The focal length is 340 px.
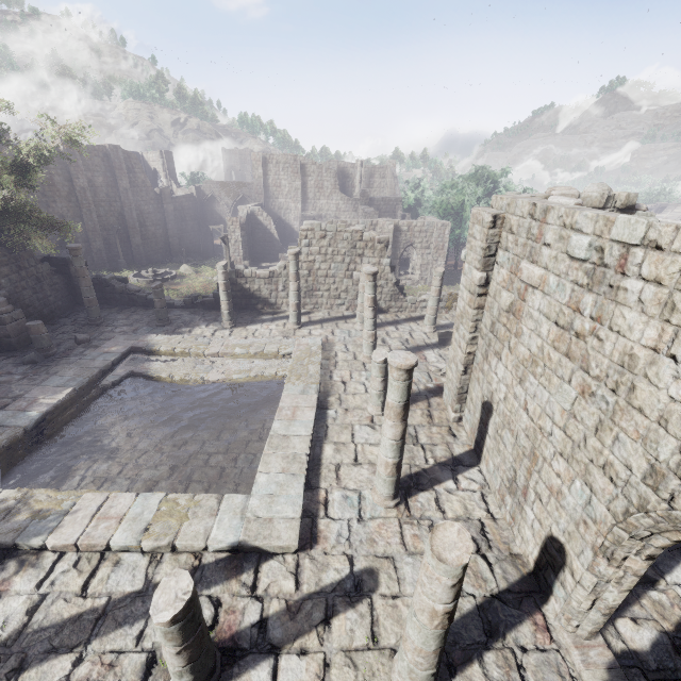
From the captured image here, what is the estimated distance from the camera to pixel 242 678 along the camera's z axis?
17.6 feet

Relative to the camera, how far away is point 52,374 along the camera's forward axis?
13055 mm

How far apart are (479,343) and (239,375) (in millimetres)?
9284

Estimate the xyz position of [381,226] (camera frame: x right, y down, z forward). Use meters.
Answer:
(3.53, -9.86, 29.34)

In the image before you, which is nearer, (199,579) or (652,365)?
(652,365)

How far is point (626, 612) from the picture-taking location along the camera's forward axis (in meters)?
6.42

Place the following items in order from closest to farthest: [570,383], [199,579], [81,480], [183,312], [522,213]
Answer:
1. [570,383]
2. [199,579]
3. [522,213]
4. [81,480]
5. [183,312]

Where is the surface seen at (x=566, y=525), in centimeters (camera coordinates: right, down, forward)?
(403, 329, 607)

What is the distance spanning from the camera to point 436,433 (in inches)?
423

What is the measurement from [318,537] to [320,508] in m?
0.75

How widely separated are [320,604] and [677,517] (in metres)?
5.67

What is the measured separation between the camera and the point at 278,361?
15039 millimetres

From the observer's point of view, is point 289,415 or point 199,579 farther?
point 289,415

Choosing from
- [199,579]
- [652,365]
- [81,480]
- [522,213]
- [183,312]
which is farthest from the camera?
[183,312]

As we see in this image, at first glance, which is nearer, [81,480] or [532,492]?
[532,492]

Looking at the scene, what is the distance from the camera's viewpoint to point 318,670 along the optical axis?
215 inches

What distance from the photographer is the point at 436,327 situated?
18.6 meters

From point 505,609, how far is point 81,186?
44226mm

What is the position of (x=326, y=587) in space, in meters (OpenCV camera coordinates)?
(-0.28, 4.78, 6.58)

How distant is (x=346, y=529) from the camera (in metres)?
7.71

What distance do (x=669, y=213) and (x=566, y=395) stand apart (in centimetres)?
8257

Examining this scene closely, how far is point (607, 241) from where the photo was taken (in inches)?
211

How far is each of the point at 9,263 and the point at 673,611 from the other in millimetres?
24649
